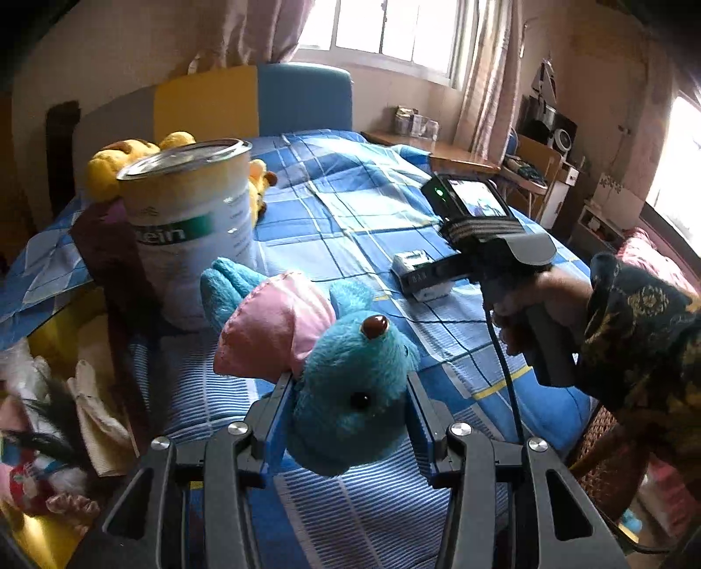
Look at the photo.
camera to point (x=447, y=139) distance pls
It's roughly 134.8 cm from the lens.
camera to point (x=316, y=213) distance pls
It's roughly 43.8 cm from the lens.
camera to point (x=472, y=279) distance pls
It's roughly 20.5 cm from the lens.
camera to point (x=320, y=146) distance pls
It's roughly 61.0 cm from the lens.
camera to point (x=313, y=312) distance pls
It's roughly 12.1 cm from the lens.
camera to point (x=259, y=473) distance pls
It's roughly 6.2 cm from the lens.
